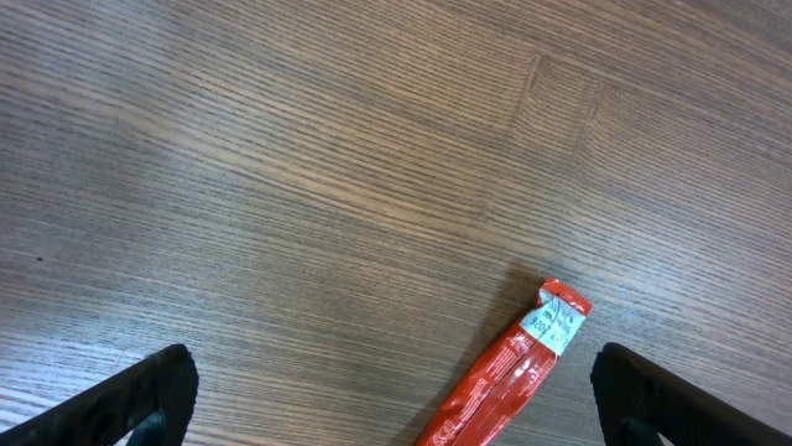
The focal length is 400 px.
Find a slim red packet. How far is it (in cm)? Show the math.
Pixel: (496, 389)
Edges: (482, 356), (531, 396)
Apparent size = sqrt((531 - 482)**2 + (396 - 356)**2) = 63 px
True size ~ 3.0 cm
Distance from the camera = focal length * true size / apparent size = 400 * 3.0 / 63 = 19.0 cm
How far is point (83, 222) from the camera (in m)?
0.170
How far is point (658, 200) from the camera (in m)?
0.212
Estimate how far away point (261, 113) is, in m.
0.175
